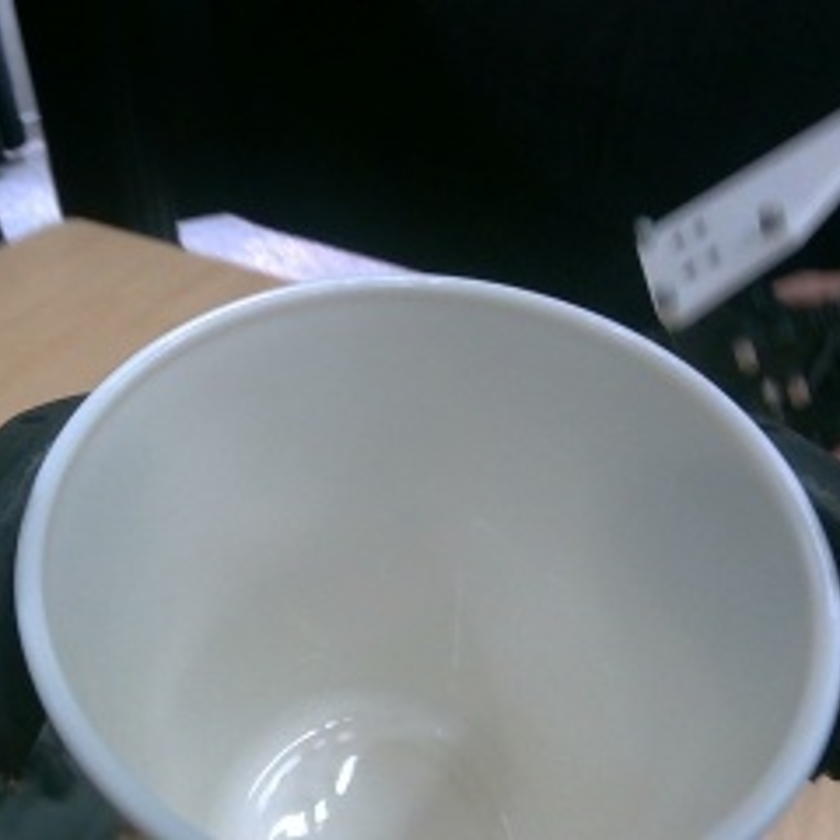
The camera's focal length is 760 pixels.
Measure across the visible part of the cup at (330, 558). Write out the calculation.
Physical span ≈ 7.3 cm
Opposite edges: (19, 558), (831, 558)
Span in the image = 831 − 19 = 812 px
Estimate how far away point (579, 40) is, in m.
1.030
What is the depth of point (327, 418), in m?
0.094
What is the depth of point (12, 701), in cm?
7.4
